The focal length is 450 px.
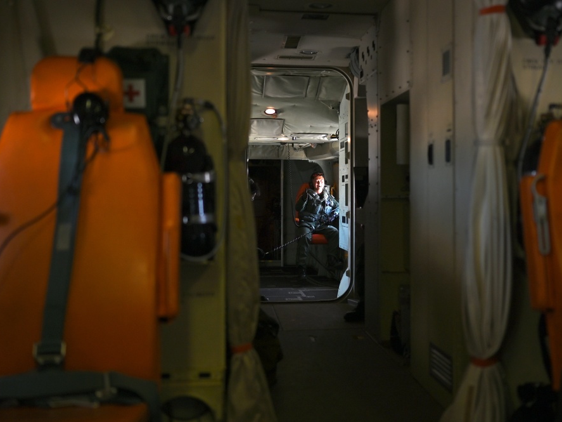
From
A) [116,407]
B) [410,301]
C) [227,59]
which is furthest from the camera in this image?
[410,301]

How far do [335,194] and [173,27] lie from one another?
338 inches

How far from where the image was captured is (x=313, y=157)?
10.2 meters

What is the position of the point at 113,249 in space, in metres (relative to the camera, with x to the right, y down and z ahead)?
(-0.65, 0.15, 1.74)

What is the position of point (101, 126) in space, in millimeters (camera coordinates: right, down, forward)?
(-706, -331, 1748)

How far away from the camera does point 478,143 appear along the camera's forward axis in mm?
2482

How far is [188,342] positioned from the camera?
8.00 ft

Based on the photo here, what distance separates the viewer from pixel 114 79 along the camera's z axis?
6.29 feet

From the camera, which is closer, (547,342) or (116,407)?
(116,407)

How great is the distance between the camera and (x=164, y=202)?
1805 millimetres

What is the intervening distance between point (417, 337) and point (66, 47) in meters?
3.09

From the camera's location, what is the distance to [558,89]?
104 inches

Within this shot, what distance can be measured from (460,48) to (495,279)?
1.42 meters

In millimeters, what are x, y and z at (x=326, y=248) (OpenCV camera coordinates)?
(961, 790, 9574)

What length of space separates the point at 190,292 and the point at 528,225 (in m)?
1.75

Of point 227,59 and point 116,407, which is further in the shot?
point 227,59

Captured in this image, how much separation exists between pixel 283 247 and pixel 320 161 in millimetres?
2171

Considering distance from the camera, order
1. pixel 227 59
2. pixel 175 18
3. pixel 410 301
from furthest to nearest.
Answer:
1. pixel 410 301
2. pixel 227 59
3. pixel 175 18

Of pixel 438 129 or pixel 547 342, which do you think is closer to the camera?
pixel 547 342

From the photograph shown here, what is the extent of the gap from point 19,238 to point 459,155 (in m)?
2.44

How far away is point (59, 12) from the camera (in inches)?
93.3

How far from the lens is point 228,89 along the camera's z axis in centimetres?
266

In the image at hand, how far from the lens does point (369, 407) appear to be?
3.04 meters
